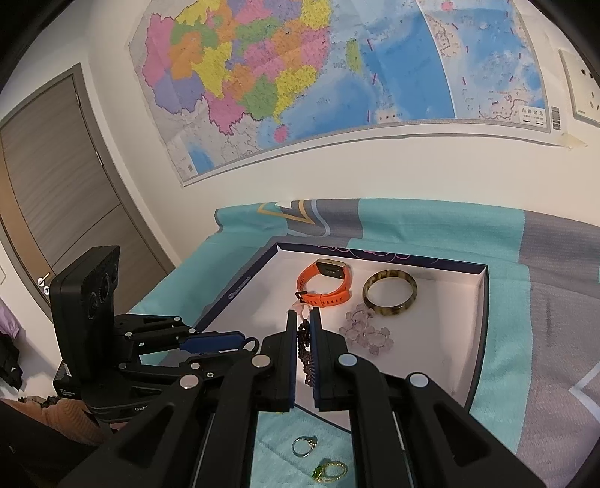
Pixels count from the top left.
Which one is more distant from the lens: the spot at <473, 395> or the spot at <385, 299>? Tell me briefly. The spot at <385, 299> is the farther one.
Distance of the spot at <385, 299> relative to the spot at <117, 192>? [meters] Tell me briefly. About 1.493 m apart.
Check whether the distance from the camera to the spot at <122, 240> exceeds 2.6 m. No.
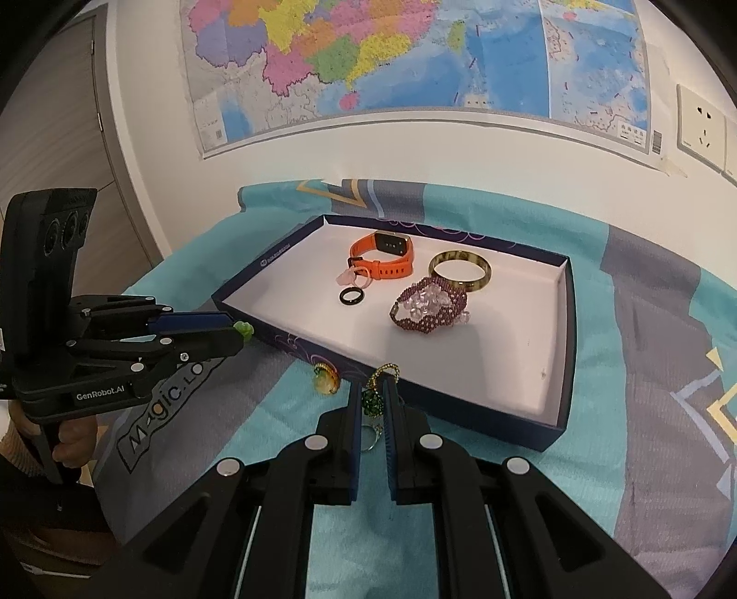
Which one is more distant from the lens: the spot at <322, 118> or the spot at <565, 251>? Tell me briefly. The spot at <322, 118> is the farther one.
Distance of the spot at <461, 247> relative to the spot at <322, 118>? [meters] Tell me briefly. About 0.314 m apart.
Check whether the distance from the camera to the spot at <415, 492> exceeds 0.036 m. Yes.
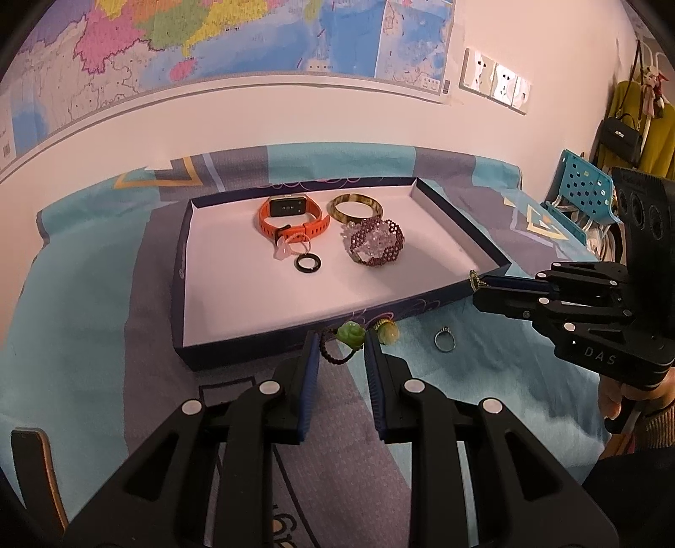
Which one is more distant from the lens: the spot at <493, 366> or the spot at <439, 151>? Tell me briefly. The spot at <439, 151> is the farther one.
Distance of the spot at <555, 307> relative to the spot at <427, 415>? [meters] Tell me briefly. About 0.108 m apart.
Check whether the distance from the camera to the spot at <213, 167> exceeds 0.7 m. No.
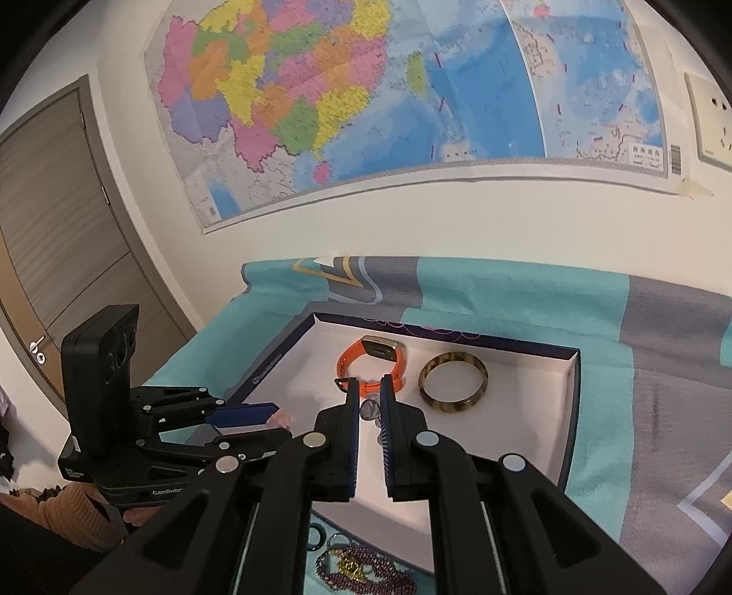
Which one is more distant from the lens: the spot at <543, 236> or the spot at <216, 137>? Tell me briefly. The spot at <216, 137> is the farther one.
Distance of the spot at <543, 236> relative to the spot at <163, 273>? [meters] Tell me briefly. About 1.514 m apart.
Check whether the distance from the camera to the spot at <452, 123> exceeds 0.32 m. No.
